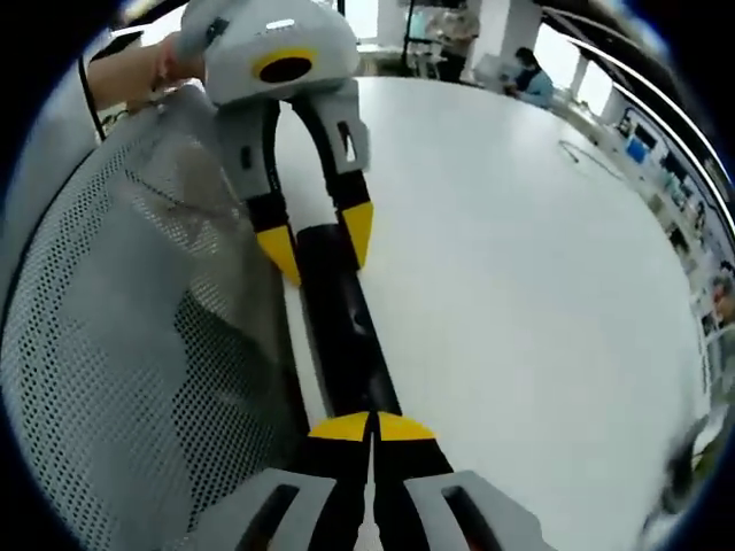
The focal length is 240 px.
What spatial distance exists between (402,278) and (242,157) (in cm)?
13.6

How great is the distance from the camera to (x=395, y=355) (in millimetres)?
151

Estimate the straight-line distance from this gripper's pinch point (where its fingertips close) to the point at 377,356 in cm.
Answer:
2.4

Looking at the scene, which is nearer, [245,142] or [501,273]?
[245,142]

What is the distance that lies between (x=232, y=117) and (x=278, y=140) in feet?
0.701

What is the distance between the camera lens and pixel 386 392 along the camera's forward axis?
127 mm

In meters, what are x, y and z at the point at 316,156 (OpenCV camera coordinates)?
(-0.062, -0.163, 0.246)

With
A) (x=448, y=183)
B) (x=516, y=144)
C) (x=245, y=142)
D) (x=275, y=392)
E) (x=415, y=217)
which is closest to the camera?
(x=245, y=142)

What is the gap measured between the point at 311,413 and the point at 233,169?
0.153 m

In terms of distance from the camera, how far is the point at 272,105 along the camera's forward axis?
0.103 m

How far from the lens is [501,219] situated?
0.212 meters

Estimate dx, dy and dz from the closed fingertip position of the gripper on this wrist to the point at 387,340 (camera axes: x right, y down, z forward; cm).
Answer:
(0.0, -2.7, 2.7)

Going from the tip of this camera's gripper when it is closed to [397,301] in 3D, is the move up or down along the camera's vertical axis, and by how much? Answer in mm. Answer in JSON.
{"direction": "up", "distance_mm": 52}

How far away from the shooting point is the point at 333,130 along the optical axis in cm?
11.9

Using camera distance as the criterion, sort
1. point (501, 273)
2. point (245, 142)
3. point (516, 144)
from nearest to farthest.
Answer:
point (245, 142), point (501, 273), point (516, 144)

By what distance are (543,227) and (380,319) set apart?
21.6cm

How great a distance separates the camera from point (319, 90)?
102mm

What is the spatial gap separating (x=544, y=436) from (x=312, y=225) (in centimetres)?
25.0

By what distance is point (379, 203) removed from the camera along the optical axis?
21.1 centimetres

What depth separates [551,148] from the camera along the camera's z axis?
1.137 feet

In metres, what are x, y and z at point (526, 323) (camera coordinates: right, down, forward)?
(0.124, 0.021, 0.162)

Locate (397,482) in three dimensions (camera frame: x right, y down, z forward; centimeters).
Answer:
(0.8, 5.2, 5.3)

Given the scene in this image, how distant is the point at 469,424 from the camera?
13.0 centimetres

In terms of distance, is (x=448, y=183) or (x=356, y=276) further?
(x=448, y=183)

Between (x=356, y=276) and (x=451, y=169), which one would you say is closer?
(x=356, y=276)

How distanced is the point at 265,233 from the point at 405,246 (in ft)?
0.351

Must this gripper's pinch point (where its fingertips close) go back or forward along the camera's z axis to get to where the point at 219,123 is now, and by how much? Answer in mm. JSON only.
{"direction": "back", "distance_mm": 35}
